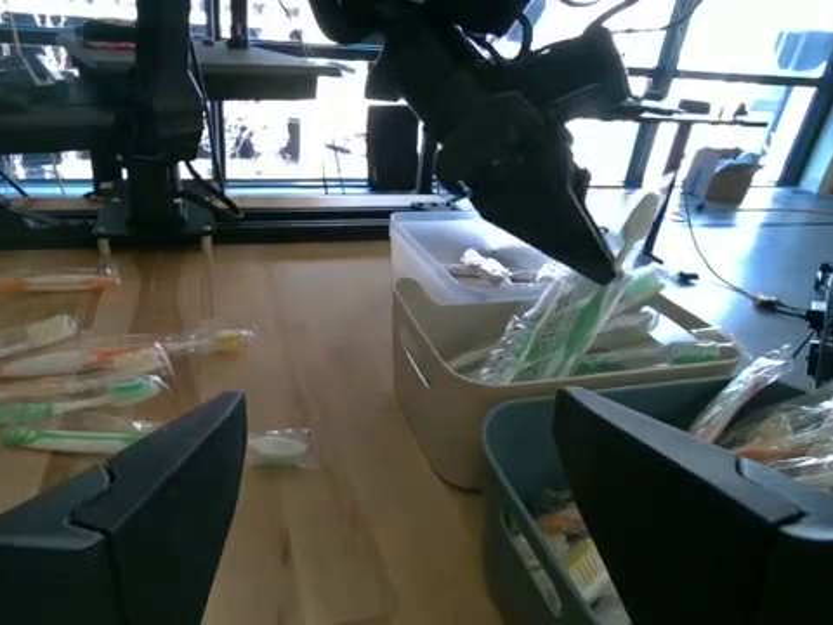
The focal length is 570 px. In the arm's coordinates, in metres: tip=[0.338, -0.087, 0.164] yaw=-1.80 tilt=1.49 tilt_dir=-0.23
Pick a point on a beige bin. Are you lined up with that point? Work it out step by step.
Beige bin: at (445, 400)
Spot straight below the gripper: below the image
Offset right in the image ≈ 0.042 m
Offset up in the image ≈ 0.167 m
Image right, in the arm's axes = (cos(yaw), sin(yaw)) = (cos(-1.80), sin(-1.80)) = (-0.227, -0.974)
Image up, in the arm's axes = (-sin(yaw), cos(yaw)) = (0.974, -0.227)
Move = offset right · image right + offset up · image up = 0.042 · (-0.227, -0.974) + 0.167 · (0.974, -0.227) = (0.153, -0.079) m
New position = tip + move = (0.338, -0.087) + (0.153, -0.079) = (0.491, -0.166) m
Length of the move = √(0.153² + (-0.079)²) = 0.172 m
Lined up (within 0.02 m)? 0.172 ≥ 0.02, so no
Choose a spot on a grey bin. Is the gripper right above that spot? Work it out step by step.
Grey bin: at (526, 469)
Spot straight below the gripper: below the image
Offset right in the image ≈ 0.083 m
Offset up in the image ≈ 0.140 m
Image right, in the arm's axes = (cos(yaw), sin(yaw)) = (cos(-1.80), sin(-1.80)) = (-0.227, -0.974)
Image up, in the arm's axes = (-sin(yaw), cos(yaw)) = (0.974, -0.227)
Move = offset right · image right + offset up · image up = 0.083 · (-0.227, -0.974) + 0.140 · (0.974, -0.227) = (0.118, -0.113) m
New position = tip + move = (0.338, -0.087) + (0.118, -0.113) = (0.456, -0.200) m
Length of the move = √(0.118² + (-0.113)²) = 0.163 m
Lined up (within 0.02 m)? 0.163 ≥ 0.02, so no
